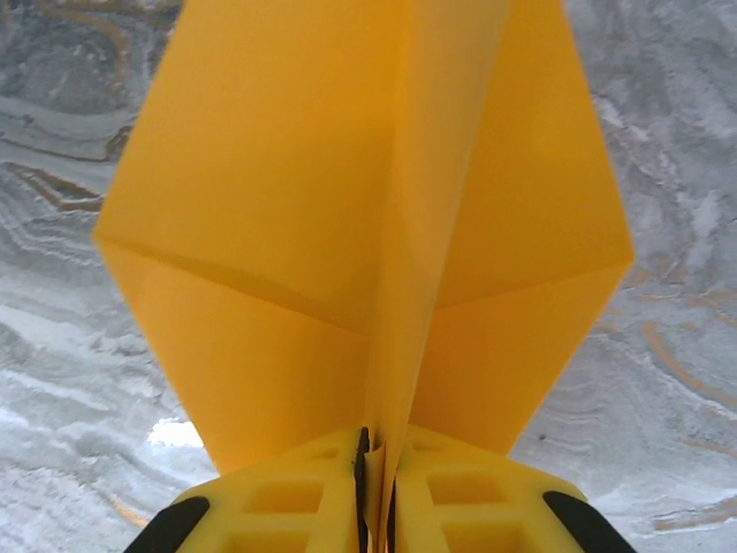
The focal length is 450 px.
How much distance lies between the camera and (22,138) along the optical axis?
0.099m

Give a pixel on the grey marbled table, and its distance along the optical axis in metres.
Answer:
[68,380], 0.106 metres

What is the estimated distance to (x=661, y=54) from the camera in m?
0.094

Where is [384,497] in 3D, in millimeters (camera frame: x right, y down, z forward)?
(2, 34, 70)

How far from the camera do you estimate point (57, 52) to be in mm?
96

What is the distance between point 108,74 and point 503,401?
0.370 ft

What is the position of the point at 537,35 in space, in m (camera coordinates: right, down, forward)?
(0.035, -0.051, 0.093)

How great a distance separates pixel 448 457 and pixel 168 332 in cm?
6.5

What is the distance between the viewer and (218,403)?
10.0 cm

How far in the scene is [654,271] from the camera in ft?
0.329

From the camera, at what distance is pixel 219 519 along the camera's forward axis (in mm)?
60

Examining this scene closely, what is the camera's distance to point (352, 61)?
0.299 ft

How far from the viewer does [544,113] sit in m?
0.095

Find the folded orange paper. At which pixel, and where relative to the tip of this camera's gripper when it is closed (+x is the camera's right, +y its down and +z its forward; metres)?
[344, 219], offset (-0.006, -0.048, 0.002)

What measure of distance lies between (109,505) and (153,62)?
0.344ft

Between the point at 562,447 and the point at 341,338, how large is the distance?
5.9 centimetres
